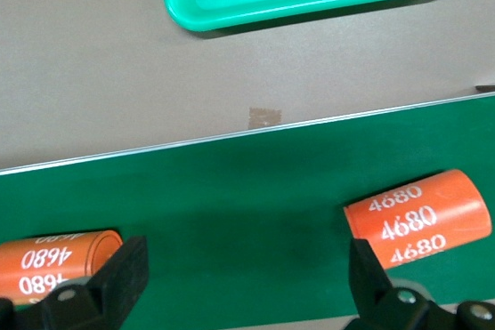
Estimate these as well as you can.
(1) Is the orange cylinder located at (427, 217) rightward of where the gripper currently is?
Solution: Yes
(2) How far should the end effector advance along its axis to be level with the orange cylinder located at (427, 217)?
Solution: About 5 cm.
